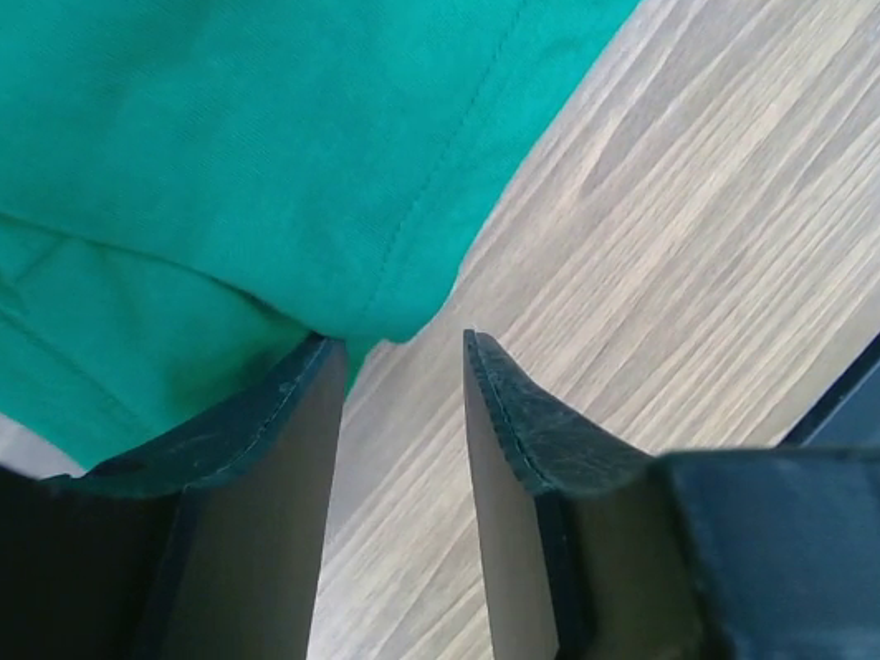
Ignoring sideways offset, the green cloth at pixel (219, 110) is ahead of the fingertips along the gripper's pointing direction by 1.3 cm.
The off-center distance of the green cloth from the gripper centerline is 3.1 cm left.
